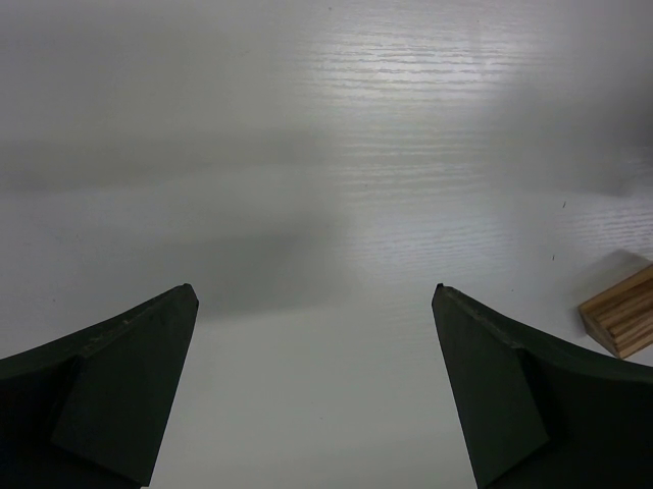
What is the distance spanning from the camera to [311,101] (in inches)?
7.58

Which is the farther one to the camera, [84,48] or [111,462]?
[84,48]

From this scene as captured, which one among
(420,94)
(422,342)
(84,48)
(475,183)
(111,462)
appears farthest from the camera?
(422,342)

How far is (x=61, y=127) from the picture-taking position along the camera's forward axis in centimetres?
18.0

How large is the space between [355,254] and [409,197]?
1.73 inches

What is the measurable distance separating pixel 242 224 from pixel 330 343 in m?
0.095

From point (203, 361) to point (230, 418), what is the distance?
1.94 inches

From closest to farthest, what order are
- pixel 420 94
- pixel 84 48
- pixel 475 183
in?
1. pixel 84 48
2. pixel 420 94
3. pixel 475 183

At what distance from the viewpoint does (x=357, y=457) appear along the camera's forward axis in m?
0.295

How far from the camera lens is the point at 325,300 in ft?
0.778

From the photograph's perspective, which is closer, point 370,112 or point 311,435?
point 370,112

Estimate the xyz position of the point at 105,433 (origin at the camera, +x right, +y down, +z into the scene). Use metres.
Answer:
(-0.051, 0.043, 0.090)

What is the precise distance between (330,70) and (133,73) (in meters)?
0.089

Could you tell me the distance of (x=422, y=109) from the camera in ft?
0.664

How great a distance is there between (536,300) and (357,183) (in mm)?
148

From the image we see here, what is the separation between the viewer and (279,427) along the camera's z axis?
0.889 feet

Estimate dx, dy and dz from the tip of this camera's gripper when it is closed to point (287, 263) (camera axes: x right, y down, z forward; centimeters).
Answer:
(-1.7, -0.8, 7.5)

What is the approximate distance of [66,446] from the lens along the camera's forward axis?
0.077 meters

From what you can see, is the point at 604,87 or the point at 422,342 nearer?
the point at 604,87

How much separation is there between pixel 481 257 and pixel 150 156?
0.192 meters

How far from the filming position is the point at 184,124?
0.616 feet

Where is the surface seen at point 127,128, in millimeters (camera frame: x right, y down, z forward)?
(-95, -54, 185)

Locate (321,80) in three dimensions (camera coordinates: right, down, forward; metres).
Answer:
(-0.004, -0.078, 0.190)

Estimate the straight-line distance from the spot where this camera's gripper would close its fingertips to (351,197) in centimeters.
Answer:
8.1

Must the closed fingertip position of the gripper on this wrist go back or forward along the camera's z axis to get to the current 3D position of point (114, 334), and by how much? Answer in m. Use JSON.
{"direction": "back", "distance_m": 0.053}

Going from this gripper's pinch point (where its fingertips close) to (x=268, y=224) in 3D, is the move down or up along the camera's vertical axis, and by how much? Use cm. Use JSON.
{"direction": "up", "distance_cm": 2.9}

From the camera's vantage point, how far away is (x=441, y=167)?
0.216 m
